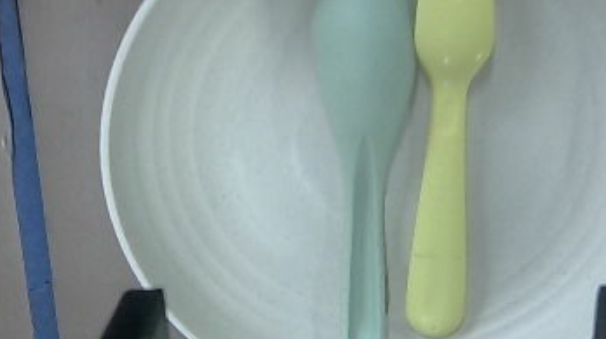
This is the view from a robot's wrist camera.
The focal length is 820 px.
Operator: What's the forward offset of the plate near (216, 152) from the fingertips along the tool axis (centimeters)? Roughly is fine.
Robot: about 14 cm
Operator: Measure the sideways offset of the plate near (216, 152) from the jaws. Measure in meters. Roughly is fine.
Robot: left: 0.05 m
